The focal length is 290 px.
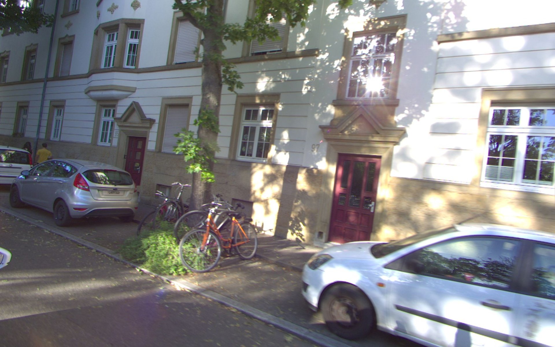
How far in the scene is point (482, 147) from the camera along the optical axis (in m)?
5.86

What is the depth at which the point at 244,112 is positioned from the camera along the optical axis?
9076mm

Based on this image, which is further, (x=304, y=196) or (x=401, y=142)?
(x=304, y=196)

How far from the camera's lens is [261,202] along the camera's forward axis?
26.8ft

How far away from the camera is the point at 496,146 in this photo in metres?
10.2

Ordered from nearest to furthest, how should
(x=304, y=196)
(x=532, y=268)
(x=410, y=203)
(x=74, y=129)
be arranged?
(x=532, y=268) < (x=410, y=203) < (x=304, y=196) < (x=74, y=129)

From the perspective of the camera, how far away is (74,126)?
13.5m

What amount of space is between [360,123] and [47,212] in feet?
27.8

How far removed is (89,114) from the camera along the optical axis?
509 inches

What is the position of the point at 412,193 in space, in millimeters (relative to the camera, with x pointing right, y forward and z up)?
(2969, 6352, -258)

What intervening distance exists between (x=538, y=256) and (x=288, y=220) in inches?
217

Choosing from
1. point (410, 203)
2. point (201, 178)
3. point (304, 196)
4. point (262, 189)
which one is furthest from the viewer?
point (262, 189)

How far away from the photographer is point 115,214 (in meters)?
6.76

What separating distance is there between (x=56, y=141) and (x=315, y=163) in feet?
46.8

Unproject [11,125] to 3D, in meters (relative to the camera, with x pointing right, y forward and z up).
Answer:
(-15.72, 16.80, 3.16)

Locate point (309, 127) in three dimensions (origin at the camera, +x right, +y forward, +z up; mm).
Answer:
(826, 7745, 1394)

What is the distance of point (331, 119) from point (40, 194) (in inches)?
288

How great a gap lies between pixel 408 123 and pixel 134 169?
33.7 ft

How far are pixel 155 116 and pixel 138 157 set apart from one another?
2570 mm

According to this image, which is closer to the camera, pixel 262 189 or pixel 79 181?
pixel 79 181

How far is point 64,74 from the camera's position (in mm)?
14606

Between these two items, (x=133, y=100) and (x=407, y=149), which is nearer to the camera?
(x=407, y=149)

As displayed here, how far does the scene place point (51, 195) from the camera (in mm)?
6573
